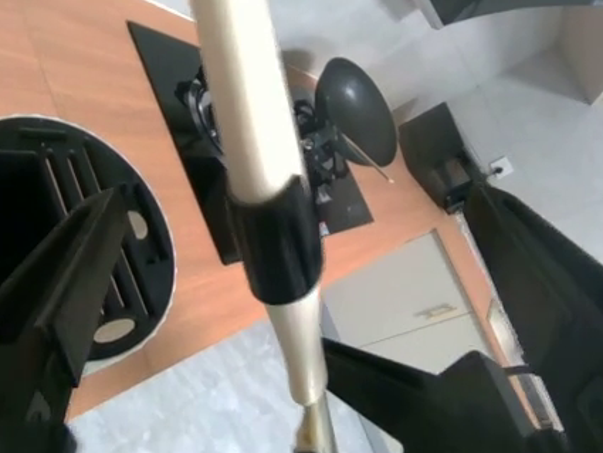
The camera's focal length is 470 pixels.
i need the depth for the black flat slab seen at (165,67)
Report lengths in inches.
29.8 inches

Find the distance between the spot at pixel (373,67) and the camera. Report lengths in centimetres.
138.7 centimetres

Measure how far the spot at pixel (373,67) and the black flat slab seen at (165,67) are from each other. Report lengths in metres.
0.799 metres

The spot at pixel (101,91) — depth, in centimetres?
60.8 centimetres

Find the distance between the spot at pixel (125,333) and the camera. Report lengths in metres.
0.246 metres

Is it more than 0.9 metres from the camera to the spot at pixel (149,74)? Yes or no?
No

